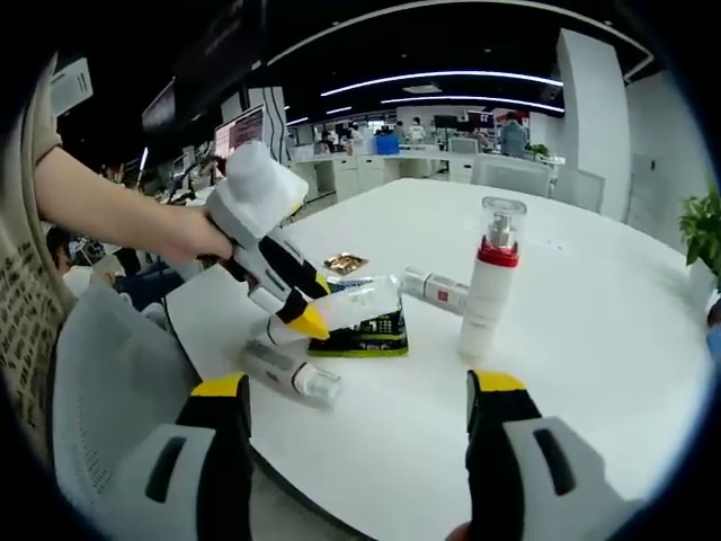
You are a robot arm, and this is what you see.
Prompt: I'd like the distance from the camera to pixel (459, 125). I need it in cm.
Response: I'd estimate 388.7 centimetres.

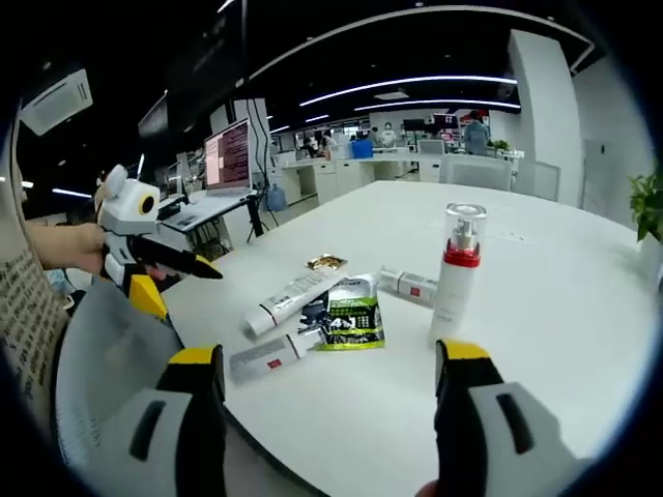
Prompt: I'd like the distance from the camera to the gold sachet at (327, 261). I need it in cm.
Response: I'd estimate 45.3 centimetres.

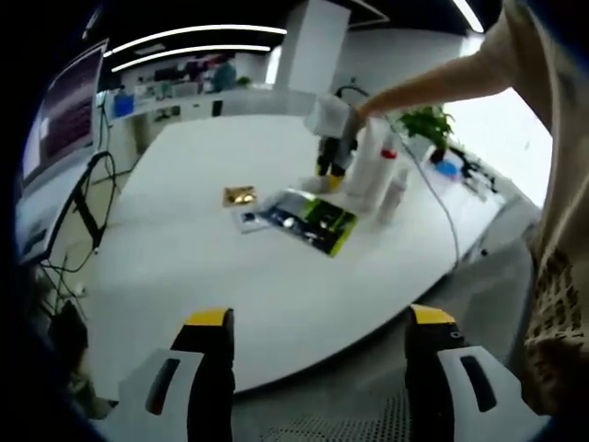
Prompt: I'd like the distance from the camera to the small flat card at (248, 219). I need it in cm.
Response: I'd estimate 31.0 centimetres.

